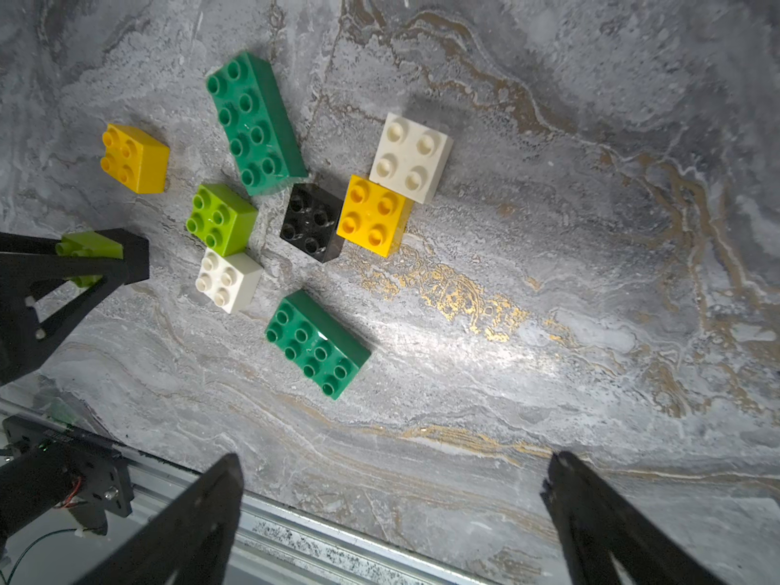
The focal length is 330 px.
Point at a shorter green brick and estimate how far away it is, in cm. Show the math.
Position in the image: (328, 354)
Endpoints: (278, 308), (353, 378)
Span in the image = sqrt((353 - 278)^2 + (378 - 308)^2) = 103 px
True span ≈ 6.1 cm
Distance from the camera = focal length * true span / span in the image = 330 * 6.1 / 103 = 19.5 cm
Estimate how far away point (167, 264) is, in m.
0.26
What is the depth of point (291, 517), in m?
0.28
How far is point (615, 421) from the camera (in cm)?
17.7
